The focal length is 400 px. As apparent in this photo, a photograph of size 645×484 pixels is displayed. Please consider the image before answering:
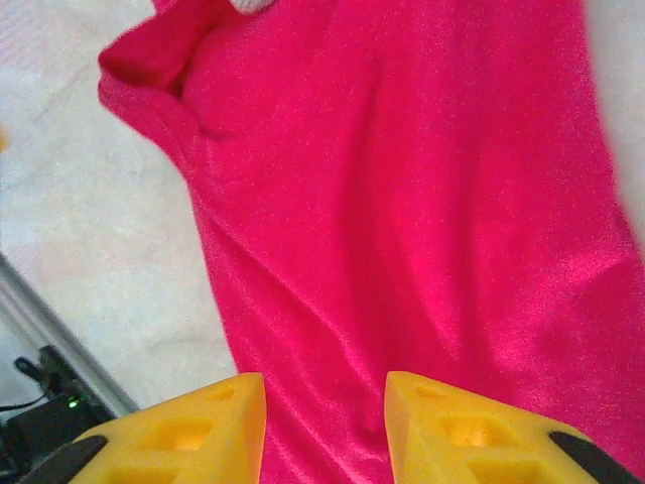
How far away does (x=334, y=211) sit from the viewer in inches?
6.99

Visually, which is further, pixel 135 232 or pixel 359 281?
pixel 135 232

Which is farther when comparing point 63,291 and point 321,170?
point 63,291

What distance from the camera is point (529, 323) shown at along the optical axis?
0.157 metres

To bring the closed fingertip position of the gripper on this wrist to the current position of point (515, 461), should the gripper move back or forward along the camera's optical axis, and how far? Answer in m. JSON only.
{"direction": "back", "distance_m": 0.036}

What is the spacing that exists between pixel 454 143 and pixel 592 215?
0.058 meters

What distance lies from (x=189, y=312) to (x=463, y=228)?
22.1 centimetres

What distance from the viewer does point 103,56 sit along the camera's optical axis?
20.7 centimetres

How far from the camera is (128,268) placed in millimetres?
346

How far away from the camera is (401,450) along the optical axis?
0.077 meters

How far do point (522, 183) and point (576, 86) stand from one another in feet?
0.126

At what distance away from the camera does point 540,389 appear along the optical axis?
15.8cm

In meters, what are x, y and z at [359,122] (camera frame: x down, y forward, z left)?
(-0.053, 0.172, -0.018)

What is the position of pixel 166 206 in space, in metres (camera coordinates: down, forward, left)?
(-0.028, 0.301, 0.115)

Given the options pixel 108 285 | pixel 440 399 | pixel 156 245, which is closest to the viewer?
pixel 440 399

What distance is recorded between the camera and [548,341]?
0.505ft

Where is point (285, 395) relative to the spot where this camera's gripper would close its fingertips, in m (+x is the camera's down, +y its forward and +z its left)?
(0.044, 0.112, 0.018)

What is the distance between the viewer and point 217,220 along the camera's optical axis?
8.32 inches

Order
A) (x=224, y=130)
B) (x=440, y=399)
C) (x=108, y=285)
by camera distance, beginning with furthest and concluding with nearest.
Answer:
(x=108, y=285) > (x=224, y=130) > (x=440, y=399)

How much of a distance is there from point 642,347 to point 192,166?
0.215 metres

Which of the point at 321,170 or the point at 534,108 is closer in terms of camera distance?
the point at 534,108

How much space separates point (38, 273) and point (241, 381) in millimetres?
488

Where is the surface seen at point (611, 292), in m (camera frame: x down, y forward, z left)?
(0.018, 0.141, -0.106)

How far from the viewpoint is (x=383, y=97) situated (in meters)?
0.171

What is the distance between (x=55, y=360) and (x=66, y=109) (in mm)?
286

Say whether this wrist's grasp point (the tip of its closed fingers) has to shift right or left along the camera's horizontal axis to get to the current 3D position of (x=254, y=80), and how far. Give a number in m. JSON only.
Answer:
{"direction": "left", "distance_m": 0.032}

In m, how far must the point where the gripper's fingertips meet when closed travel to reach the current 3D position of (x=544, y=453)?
0.048
